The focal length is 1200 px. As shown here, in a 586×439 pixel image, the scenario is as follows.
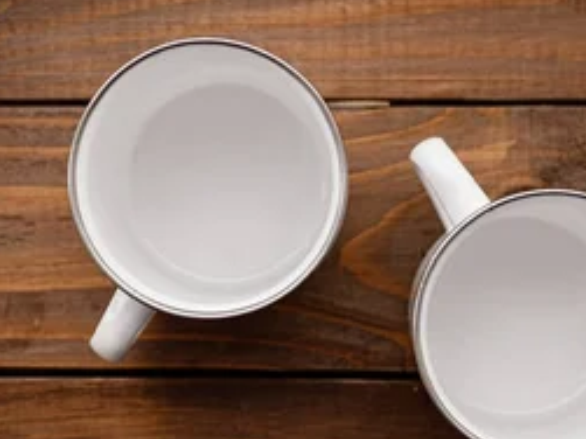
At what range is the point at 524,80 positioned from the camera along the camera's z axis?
23.8 inches

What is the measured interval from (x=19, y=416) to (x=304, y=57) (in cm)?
23

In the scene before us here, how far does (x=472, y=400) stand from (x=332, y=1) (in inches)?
8.4

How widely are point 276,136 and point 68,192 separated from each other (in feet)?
0.34

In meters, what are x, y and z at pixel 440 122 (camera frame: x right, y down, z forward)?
(0.07, -0.05, 0.60)

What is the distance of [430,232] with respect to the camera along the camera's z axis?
1.98ft

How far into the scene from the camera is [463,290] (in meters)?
0.59

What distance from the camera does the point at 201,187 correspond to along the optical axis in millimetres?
596

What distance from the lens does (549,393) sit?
58 cm

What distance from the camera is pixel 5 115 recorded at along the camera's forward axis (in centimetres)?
62

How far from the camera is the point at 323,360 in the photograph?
23.9 inches

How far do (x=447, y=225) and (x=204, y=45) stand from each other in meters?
0.14

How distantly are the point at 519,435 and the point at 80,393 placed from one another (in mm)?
223

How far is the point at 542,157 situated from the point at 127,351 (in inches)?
9.0

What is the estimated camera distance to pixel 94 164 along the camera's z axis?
1.86 feet

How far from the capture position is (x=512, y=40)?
606 mm

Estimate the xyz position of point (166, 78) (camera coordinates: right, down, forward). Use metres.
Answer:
(-0.06, -0.07, 0.58)

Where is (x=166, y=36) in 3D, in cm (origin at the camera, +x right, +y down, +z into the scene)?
(-6, -9, 62)
